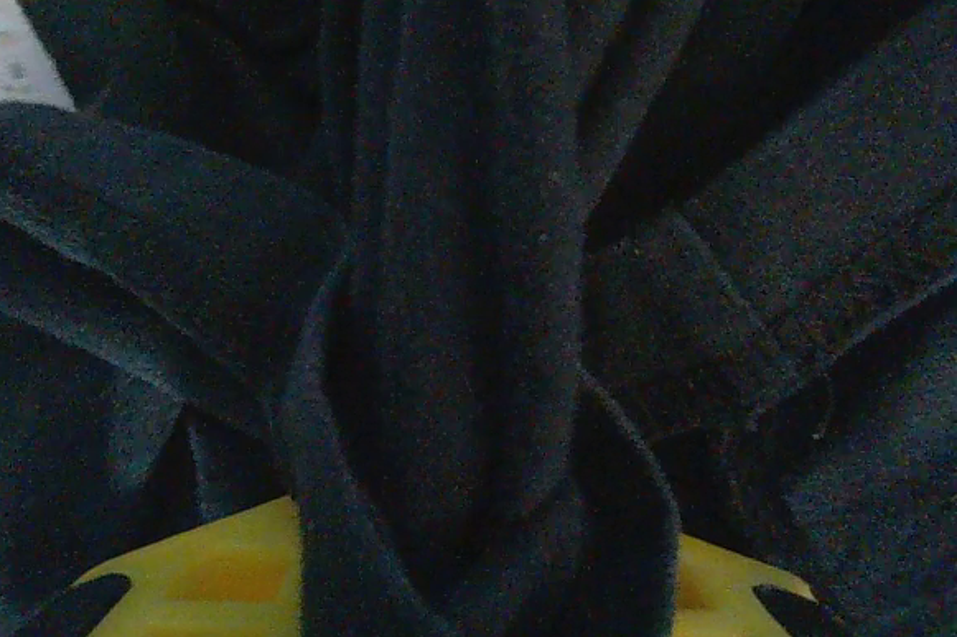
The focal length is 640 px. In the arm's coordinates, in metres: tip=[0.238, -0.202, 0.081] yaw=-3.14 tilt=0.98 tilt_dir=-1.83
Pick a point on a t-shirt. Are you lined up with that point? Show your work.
T-shirt: pixel (463, 216)
Going straight down, the gripper lands at: (438, 516)
Gap right in the image ≈ -0.014 m (measured in the arm's xy plane; from this camera angle, the point appears right of the landing spot)
Gap up in the image ≈ 0.022 m
Image right, in the arm's axes = (cos(yaw), sin(yaw)) = (cos(-3.14), sin(-3.14)) = (-1.000, -0.002)
Image up, in the arm's axes = (-sin(yaw), cos(yaw)) = (0.002, -1.000)
Move = gap right × image right + gap up × image up = -0.014 × (-1.000, -0.002) + 0.022 × (0.002, -1.000) = (0.014, -0.022) m
Goal = tip + move = (0.238, -0.202) + (0.014, -0.022) = (0.252, -0.224) m
Length of the move = √(0.014² + (-0.022)²) = 0.026 m
Lined up (within 0.02 m)? 0.026 ≥ 0.02, so no
